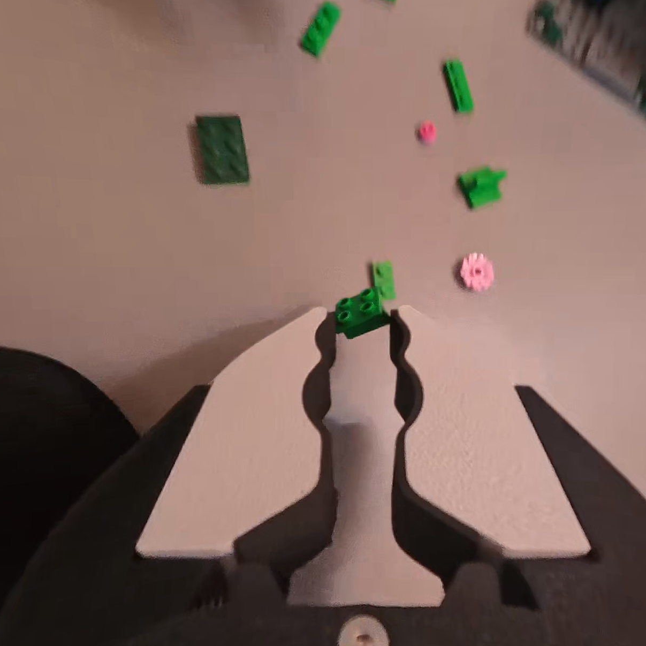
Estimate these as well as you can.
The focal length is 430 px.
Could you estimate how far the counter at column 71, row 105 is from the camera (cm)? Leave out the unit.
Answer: 16.3
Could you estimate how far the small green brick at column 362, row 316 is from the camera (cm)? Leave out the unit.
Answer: 13.3
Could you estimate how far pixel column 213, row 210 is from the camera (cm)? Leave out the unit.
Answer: 16.6
